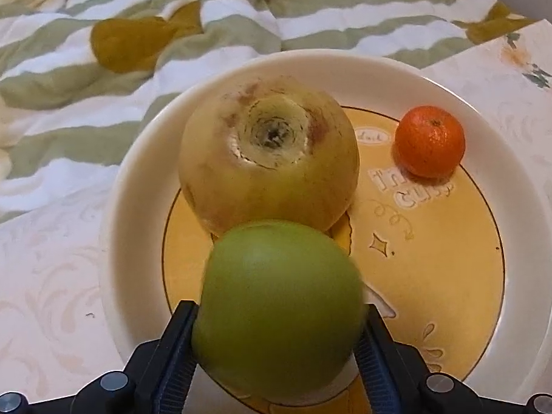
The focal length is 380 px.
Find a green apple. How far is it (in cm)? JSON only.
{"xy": [282, 305], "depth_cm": 8.4}
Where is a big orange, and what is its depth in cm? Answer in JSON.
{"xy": [431, 144], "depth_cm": 16.3}
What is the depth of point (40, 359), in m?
0.143
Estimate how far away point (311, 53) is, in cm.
18.5
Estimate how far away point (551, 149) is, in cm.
20.8
